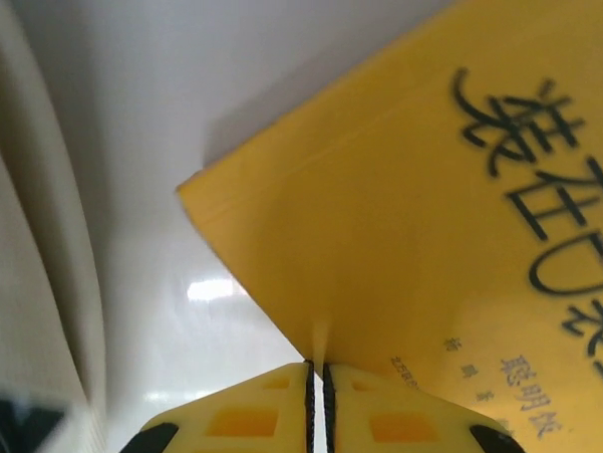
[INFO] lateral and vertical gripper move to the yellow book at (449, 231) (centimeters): right: 3, then up: 4
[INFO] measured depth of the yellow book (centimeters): 8
